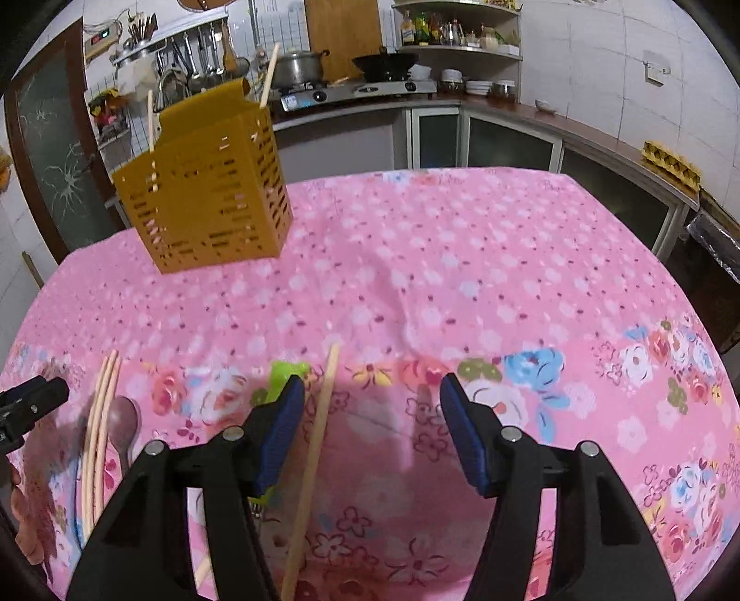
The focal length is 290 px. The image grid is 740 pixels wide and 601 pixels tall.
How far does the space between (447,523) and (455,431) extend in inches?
2.06

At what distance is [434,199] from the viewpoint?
0.963ft

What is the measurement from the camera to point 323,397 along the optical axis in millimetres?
148

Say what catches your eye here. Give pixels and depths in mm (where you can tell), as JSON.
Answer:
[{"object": "brown spoon", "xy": [124, 423]}, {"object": "single chopstick", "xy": [314, 453], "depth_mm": 126}]

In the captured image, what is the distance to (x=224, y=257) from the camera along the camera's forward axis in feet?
0.794

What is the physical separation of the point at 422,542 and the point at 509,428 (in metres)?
0.071

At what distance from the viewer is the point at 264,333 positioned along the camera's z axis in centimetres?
18.3

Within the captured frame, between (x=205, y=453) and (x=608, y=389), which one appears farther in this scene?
(x=608, y=389)

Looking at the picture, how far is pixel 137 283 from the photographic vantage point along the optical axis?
0.244m

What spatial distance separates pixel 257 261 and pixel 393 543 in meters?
0.235

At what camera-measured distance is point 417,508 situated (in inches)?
4.06

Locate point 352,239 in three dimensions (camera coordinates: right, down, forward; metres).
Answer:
(-0.016, -0.056, 0.247)

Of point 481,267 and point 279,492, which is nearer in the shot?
point 279,492

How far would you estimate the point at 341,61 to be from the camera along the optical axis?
43.57 inches

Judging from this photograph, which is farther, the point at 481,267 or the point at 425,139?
the point at 425,139

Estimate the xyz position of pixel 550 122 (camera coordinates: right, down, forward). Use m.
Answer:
(0.688, -0.695, 0.766)

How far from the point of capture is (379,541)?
9.3 centimetres

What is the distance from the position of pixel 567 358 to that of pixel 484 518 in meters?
0.109
